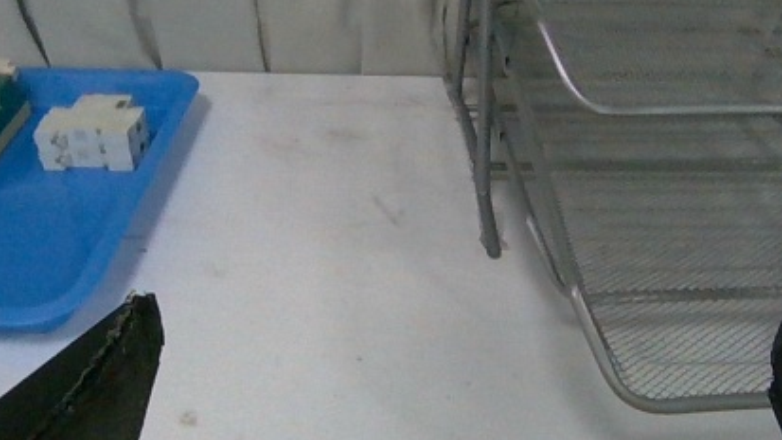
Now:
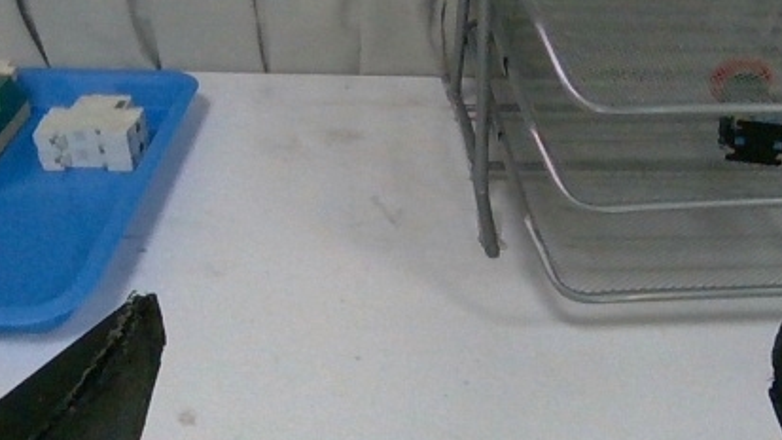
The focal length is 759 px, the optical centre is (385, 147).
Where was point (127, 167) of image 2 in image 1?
[128, 167]
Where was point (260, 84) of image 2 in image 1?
[261, 84]
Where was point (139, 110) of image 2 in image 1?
[139, 110]
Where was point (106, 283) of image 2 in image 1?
[107, 283]
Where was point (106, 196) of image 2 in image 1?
[107, 196]
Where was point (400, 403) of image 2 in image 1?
[401, 404]
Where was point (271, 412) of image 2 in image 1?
[272, 413]
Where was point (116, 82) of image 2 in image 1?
[117, 82]
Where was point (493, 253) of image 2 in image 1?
[494, 253]
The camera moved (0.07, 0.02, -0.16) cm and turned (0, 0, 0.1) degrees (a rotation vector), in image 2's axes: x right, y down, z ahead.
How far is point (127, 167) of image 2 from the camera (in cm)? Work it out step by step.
Same point in image 1: (128, 167)
Lens distortion: small
Without the rotation = (128, 167) rotated by (0, 0, -0.1) degrees = (128, 167)
Parallax in x = 128 - 127 = 1 px, too small to triangulate
Estimated depth ~ 58.1 cm
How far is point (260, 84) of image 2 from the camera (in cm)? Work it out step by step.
Same point in image 1: (261, 84)
Lens distortion: small
Without the rotation = (261, 84) rotated by (0, 0, -0.1) degrees = (261, 84)
Parallax in x = 261 - 260 = 1 px, too small to triangulate
Estimated depth ~ 75.4 cm
